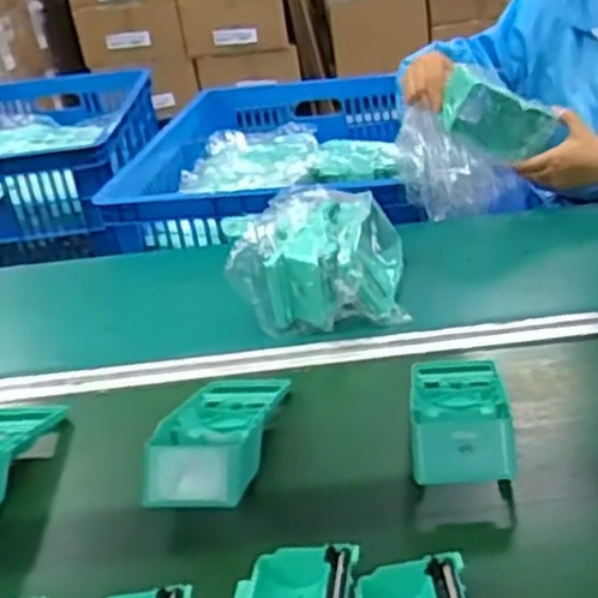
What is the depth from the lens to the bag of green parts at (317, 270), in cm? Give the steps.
Opposite edges: (224, 266), (404, 265)
Real size parallel to the image plane ≈ 21.1 cm
Apparent size = √((404 − 224)² + (266 − 265)²) = 180 px
Focal length ≈ 840 px
Distance from the camera = focal length × real size / apparent size = 840 × 21.1 / 180 = 98.5 cm
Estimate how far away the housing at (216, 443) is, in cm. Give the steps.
Opposite edges: (142, 504), (290, 382)
Real size parallel to the image plane ≈ 16.6 cm
Apparent size = √((290 − 142)² + (504 − 382)²) = 192 px
Distance from the camera = focal length × real size / apparent size = 840 × 16.6 / 192 = 72.6 cm
